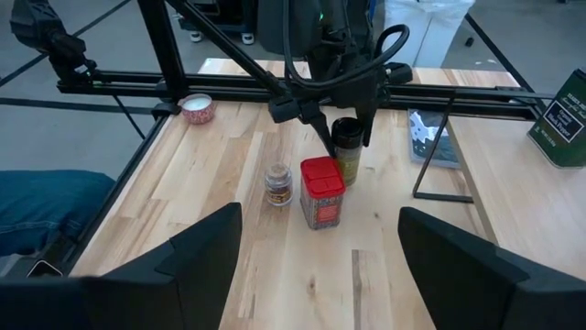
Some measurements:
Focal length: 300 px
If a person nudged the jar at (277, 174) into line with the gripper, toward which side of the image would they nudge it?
right
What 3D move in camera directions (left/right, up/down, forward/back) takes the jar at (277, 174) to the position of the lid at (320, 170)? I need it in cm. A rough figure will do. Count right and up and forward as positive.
(6, 1, -3)
